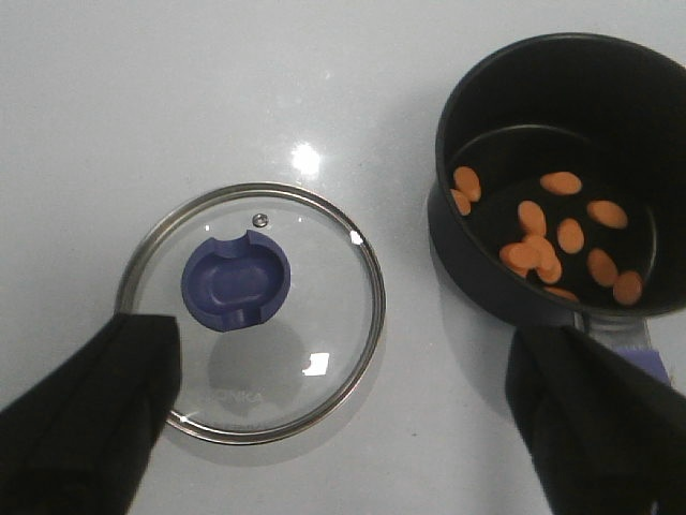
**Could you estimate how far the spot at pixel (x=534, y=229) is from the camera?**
357mm.

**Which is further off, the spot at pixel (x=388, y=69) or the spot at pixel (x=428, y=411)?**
The spot at pixel (x=388, y=69).

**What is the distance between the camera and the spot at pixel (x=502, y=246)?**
354mm.

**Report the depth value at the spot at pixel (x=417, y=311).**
344mm.

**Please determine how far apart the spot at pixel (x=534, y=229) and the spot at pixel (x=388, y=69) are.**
167mm.

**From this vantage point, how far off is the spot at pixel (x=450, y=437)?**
317mm.

